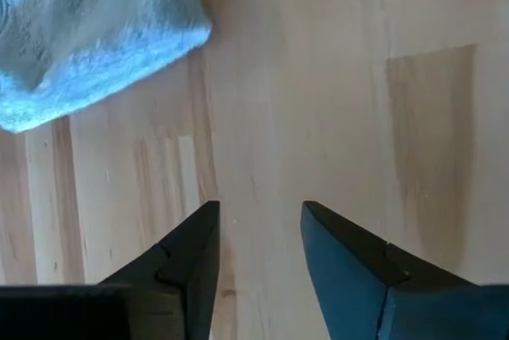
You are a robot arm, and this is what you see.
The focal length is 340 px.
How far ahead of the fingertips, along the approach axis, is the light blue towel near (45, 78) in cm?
8.3 centimeters in the pointing direction.
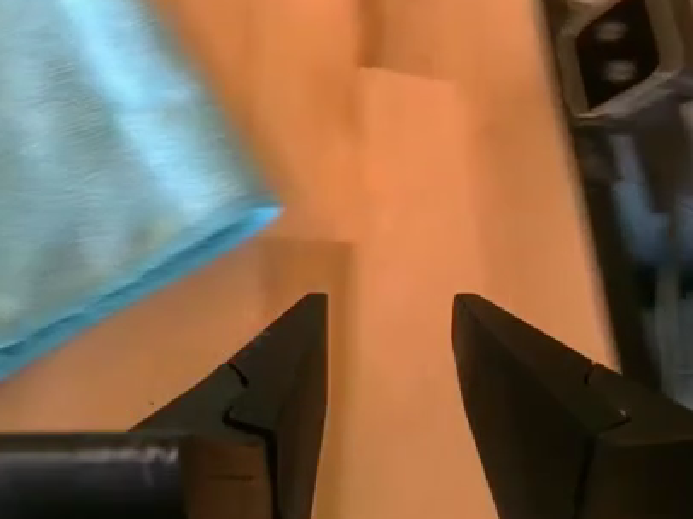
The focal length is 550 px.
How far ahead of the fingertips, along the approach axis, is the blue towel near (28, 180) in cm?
5.0 centimeters in the pointing direction.
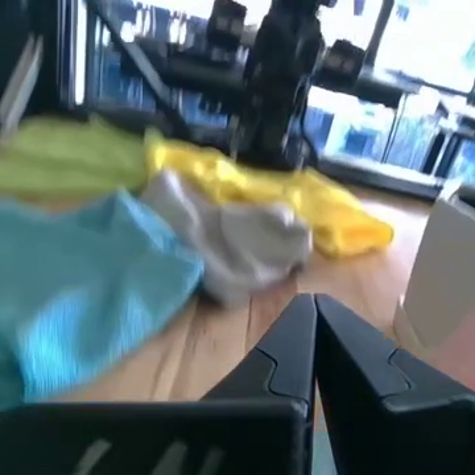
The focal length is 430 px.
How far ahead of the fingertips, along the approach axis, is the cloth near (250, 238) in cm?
29.6 centimeters in the pointing direction.
